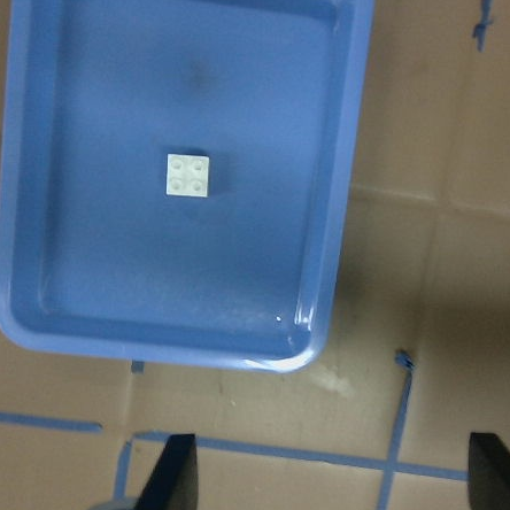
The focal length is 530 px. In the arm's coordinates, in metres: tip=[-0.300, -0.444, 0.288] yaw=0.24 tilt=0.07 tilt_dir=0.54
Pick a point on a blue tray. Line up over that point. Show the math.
Blue tray: at (134, 71)
Spot straight below the gripper: (287, 292)
Gap right in the picture ≈ -0.118 m
Gap up in the picture ≈ 0.185 m
Picture right, in the arm's axes = (cos(yaw), sin(yaw)) = (cos(0.24), sin(0.24)) = (0.971, 0.238)
Picture up, in the arm's axes = (-sin(yaw), cos(yaw)) = (-0.238, 0.971)
Move = gap right × picture right + gap up × picture up = -0.118 × (0.971, 0.238) + 0.185 × (-0.238, 0.971) = (-0.159, 0.152) m
New position = tip + move = (-0.300, -0.444) + (-0.159, 0.152) = (-0.459, -0.292) m
Length of the move = √((-0.159)² + 0.152²) = 0.220 m
Lined up to begin with (within 0.02 m)? 0.220 ≥ 0.02, so no
